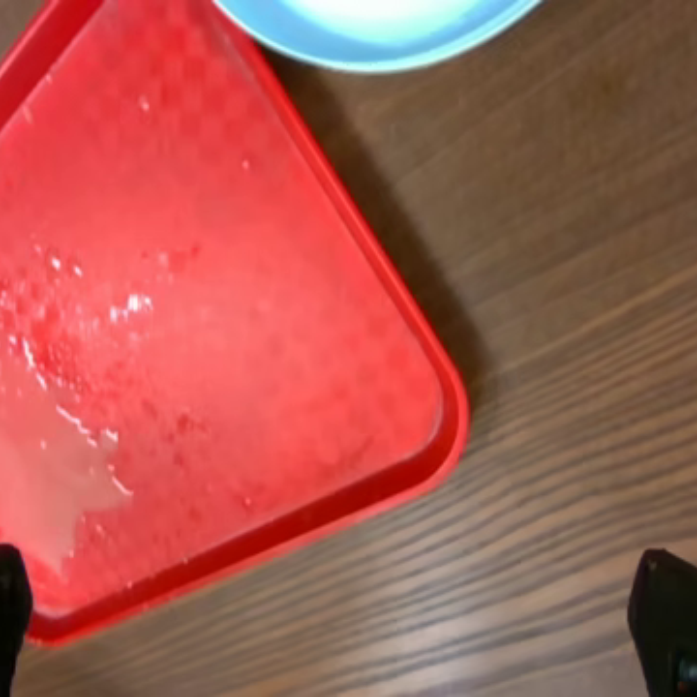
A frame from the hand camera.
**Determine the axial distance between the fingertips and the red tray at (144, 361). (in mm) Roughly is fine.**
around 250 millimeters

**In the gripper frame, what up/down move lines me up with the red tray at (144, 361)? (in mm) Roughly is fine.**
85 millimeters down

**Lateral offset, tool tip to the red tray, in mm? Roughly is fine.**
107 millimeters left

